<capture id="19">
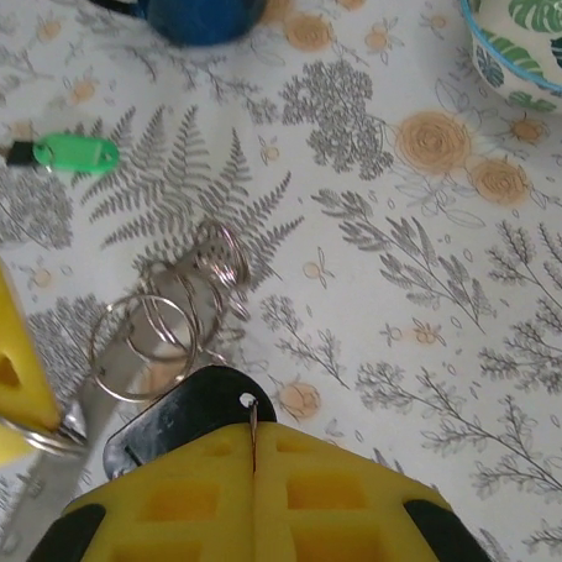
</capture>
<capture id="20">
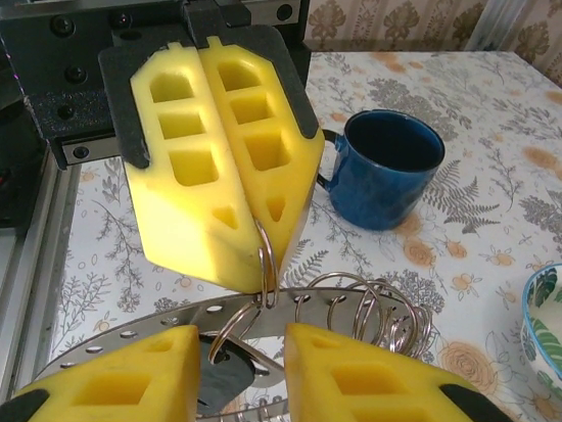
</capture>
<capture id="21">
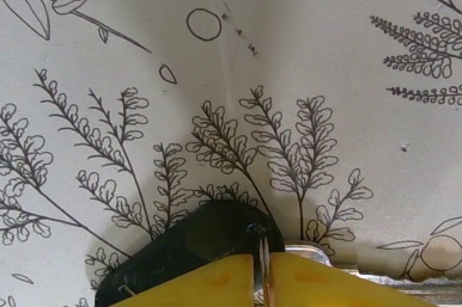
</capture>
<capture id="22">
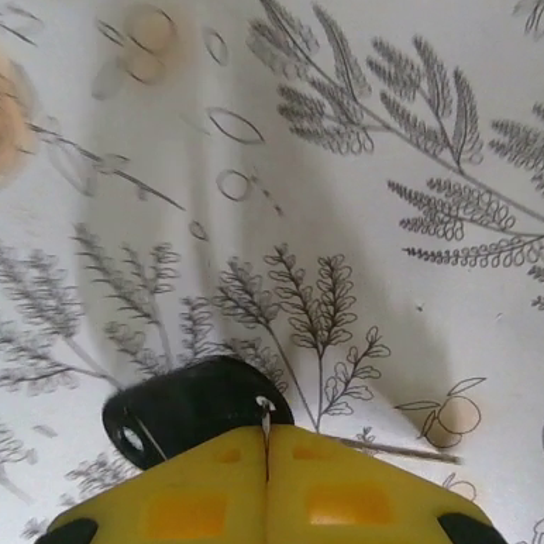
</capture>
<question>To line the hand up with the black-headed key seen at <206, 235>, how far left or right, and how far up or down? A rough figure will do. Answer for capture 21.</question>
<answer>Left 1 cm; up 1 cm</answer>
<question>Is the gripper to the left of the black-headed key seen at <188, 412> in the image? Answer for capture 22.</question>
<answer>No</answer>
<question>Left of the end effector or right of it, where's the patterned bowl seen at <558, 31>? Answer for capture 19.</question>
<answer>Right</answer>
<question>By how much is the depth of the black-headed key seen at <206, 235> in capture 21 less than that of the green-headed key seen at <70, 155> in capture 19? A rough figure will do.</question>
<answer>18 cm</answer>
